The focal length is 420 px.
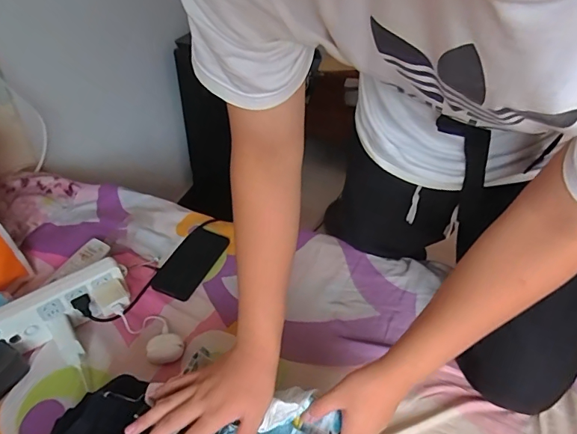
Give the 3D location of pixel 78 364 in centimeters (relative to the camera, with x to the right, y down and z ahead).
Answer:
(-32.3, 22.6, 65.0)

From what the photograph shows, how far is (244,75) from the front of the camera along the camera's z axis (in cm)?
36.9

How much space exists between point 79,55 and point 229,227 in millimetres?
657

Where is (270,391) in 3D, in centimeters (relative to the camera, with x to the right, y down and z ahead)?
(-2.0, 19.8, 47.9)

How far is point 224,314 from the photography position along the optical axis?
0.730 m

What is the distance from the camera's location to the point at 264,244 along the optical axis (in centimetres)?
47.6

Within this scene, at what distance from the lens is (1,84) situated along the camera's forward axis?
87.5cm

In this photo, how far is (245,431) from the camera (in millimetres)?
458

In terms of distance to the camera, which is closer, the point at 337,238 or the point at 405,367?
the point at 405,367

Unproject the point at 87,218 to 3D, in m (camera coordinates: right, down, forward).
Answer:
(-0.419, 0.002, 0.877)

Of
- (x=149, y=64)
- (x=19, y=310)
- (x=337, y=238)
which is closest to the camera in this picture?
(x=19, y=310)

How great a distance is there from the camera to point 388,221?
0.843 m

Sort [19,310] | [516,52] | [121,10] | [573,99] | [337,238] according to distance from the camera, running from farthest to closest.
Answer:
[121,10], [337,238], [19,310], [573,99], [516,52]

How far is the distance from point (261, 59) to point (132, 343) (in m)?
0.529

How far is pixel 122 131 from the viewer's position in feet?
4.230

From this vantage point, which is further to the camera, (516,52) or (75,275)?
(75,275)

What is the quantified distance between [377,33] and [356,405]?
0.384m

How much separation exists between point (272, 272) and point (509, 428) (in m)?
0.419

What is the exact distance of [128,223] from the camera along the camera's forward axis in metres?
0.859

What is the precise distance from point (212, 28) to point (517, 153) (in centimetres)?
41.4

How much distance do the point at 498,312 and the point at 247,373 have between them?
0.271m

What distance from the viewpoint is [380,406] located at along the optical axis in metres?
0.465
